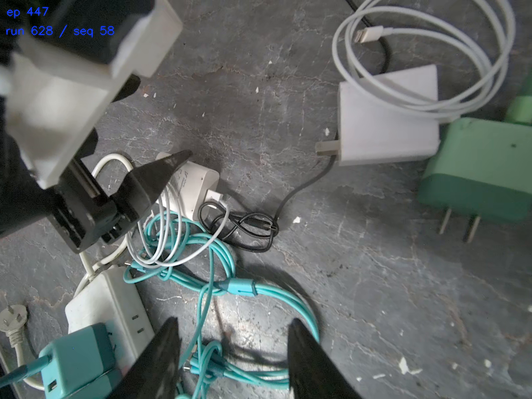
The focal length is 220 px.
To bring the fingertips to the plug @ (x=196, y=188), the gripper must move 3.2 centimeters left, 0.7 centimeters up and 11.8 centimeters forward.
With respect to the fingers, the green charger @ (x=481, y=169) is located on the right.
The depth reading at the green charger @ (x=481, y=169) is 11.8 centimeters.
